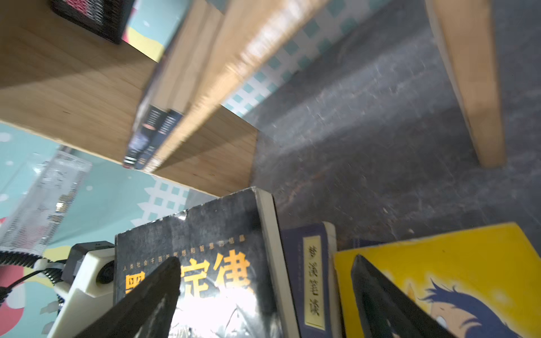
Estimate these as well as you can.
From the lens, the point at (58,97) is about 27.0 cm away.
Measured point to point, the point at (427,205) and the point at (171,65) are 27.5 cm apart.
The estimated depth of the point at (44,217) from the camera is 48.7 cm.
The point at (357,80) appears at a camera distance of 31.6 cm.
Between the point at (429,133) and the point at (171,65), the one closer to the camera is the point at (171,65).
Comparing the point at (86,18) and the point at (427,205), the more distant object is the point at (86,18).
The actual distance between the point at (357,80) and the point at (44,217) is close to 79.1 cm.
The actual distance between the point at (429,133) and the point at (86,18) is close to 49.7 cm.
